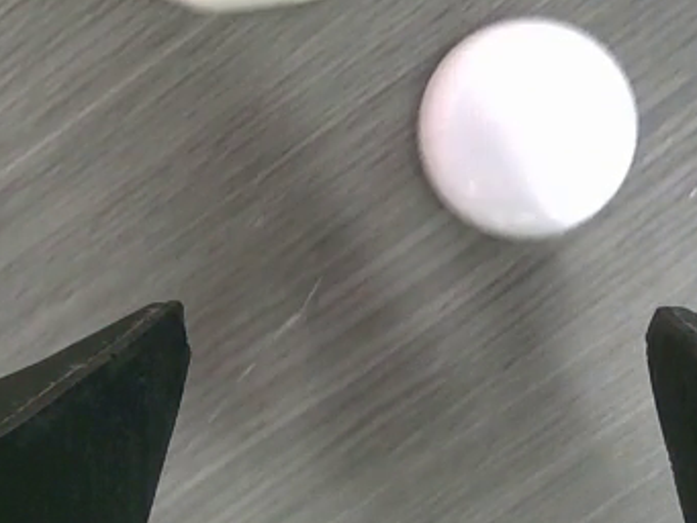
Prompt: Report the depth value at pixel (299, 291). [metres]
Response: 0.200

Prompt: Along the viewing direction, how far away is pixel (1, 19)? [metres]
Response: 0.200

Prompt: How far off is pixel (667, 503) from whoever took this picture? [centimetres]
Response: 19.7

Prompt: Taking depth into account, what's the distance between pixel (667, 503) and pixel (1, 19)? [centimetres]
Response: 20.3

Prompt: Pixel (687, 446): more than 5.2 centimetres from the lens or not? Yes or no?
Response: Yes.

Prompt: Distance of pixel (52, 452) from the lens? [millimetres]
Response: 104

